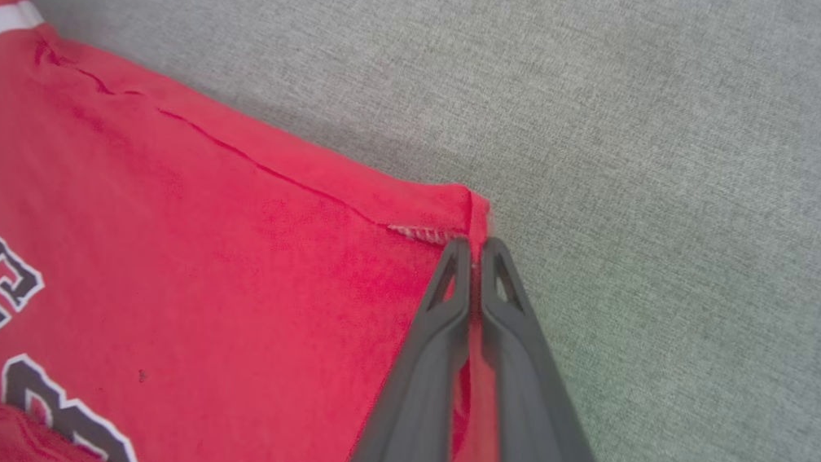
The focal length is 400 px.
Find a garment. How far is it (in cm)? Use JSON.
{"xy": [194, 261], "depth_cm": 14.7}
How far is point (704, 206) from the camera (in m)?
0.144
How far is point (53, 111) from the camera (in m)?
0.164
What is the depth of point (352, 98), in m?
0.163
